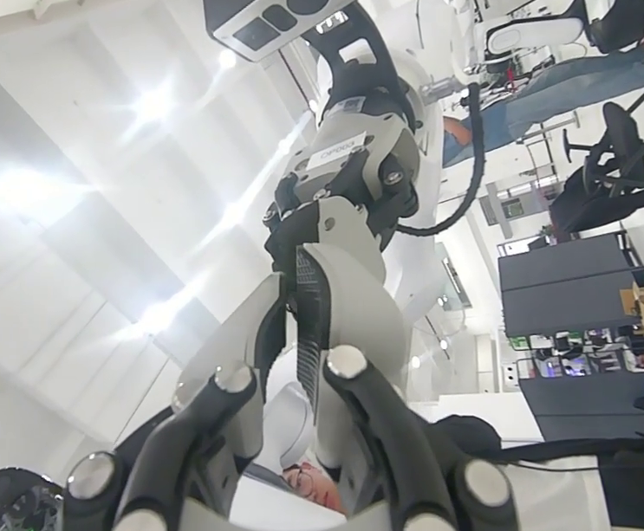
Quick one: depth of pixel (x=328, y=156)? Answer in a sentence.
The image puts pixel (x=328, y=156) at a depth of 0.21m.

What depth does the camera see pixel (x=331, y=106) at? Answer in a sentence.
Pixel (x=331, y=106) sits 0.25m from the camera.

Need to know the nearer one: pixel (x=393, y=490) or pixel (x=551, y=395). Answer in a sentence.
In this photo, of pixel (x=393, y=490) and pixel (x=551, y=395), the one closer to the camera is pixel (x=393, y=490).

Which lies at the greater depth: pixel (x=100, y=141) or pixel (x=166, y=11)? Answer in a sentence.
Of pixel (x=100, y=141) and pixel (x=166, y=11), the camera is farther from pixel (x=166, y=11).

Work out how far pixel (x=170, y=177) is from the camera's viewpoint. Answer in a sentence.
Pixel (x=170, y=177) appears at a camera distance of 5.17m.

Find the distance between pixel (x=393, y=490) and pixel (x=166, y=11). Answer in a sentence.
distance from pixel (x=393, y=490) to pixel (x=166, y=11) is roughly 6.91m

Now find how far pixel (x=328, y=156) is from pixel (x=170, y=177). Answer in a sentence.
The distance separating pixel (x=170, y=177) and pixel (x=328, y=156) is roughly 5.52m.

